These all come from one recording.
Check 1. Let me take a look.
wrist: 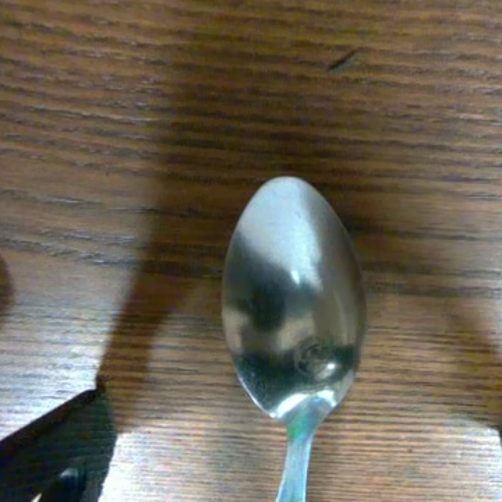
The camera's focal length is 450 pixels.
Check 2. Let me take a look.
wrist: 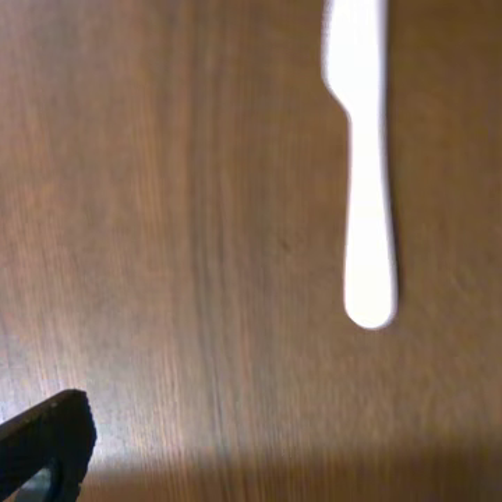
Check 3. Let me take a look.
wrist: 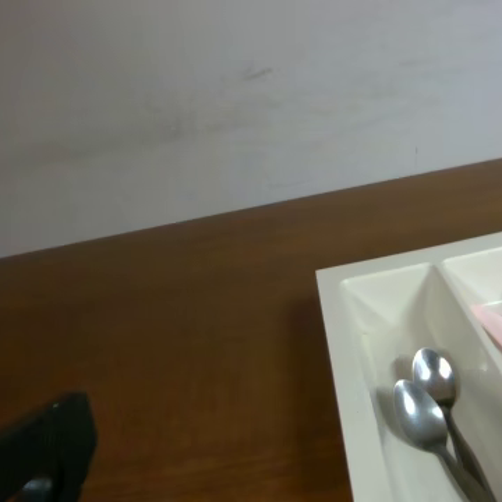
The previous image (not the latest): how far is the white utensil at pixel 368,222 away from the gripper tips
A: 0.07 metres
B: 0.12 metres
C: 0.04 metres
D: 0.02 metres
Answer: B
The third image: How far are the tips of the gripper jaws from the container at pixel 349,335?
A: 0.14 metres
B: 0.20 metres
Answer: B
